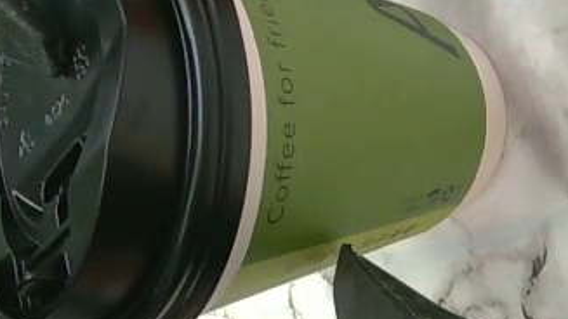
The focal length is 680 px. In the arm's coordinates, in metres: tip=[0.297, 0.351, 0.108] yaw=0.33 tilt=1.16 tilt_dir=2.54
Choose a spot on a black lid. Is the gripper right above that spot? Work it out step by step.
Black lid: at (120, 158)
Where the gripper would land: (161, 270)
Error right in the image ≈ 0.033 m (measured in the arm's xy plane; from this camera angle, the point appears left of the landing spot)
Error up in the image ≈ 0.025 m
Image right, in the arm's axes = (cos(yaw), sin(yaw)) = (cos(0.33), sin(0.33)) = (0.946, 0.324)
Image up, in the arm's axes = (-sin(yaw), cos(yaw)) = (-0.324, 0.946)
Move = error right · image right + error up · image up = 0.033 · (0.946, 0.324) + 0.025 · (-0.324, 0.946) = (0.023, 0.034) m
Goal = tip + move = (0.297, 0.351) + (0.023, 0.034) = (0.320, 0.385) m
Length of the move = √(0.023² + 0.034²) = 0.041 m
Lined up (within 0.02 m)? 0.041 ≥ 0.02, so no
